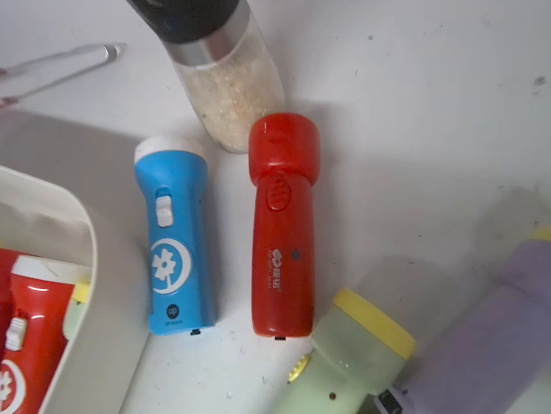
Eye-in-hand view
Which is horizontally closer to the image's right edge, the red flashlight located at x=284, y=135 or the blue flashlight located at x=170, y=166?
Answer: the red flashlight
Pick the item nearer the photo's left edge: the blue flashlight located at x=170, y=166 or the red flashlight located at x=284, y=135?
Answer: the blue flashlight
